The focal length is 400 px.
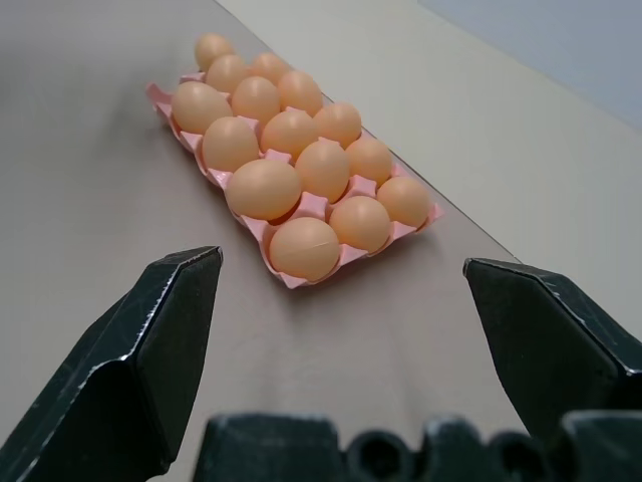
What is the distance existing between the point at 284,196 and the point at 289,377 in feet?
0.353

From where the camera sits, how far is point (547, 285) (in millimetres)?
71

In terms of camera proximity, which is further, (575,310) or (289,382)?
(289,382)

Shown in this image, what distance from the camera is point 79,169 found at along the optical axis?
0.290m

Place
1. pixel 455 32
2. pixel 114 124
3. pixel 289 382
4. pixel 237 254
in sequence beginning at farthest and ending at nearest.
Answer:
1. pixel 455 32
2. pixel 114 124
3. pixel 237 254
4. pixel 289 382

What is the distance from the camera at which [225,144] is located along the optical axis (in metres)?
0.271

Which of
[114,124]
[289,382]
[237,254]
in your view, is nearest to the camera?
[289,382]

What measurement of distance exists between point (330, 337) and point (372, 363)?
0.028 meters

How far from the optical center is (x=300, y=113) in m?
0.302

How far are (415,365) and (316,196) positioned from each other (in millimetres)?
125

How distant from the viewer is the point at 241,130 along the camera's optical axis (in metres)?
0.278

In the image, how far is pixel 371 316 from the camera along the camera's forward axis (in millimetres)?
250

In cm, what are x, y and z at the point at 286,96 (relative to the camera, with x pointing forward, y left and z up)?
(33.9, 2.5, 12.3)

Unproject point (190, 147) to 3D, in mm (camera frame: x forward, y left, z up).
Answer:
(287, 91, 68)

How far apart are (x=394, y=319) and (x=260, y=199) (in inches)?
4.47

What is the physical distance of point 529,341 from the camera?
2.95 inches

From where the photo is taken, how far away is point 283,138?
11.44 inches

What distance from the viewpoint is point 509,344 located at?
0.082 meters

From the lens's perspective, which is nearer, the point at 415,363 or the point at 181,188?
the point at 415,363

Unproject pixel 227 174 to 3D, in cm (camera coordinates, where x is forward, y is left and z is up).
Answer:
(27.0, 6.0, 4.5)

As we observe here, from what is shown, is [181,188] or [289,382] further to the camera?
[181,188]

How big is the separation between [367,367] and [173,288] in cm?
17.9
